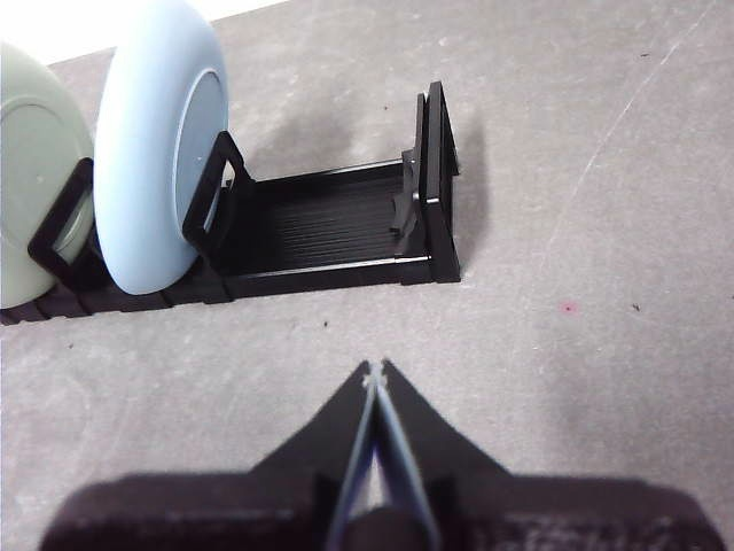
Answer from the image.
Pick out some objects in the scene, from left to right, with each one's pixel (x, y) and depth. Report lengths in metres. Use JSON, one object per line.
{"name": "light green plate", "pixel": [44, 133], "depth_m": 0.390}
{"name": "black dish rack", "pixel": [391, 220], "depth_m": 0.395}

